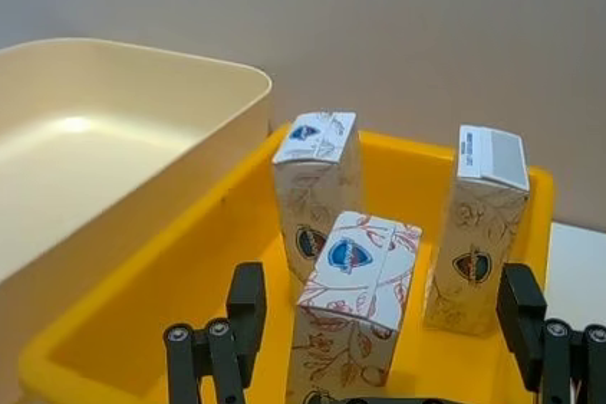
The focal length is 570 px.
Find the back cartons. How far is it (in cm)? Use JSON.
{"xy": [478, 227], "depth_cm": 27.8}
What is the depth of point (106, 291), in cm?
23.5
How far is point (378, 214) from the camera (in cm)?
39.2
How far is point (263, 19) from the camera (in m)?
0.45
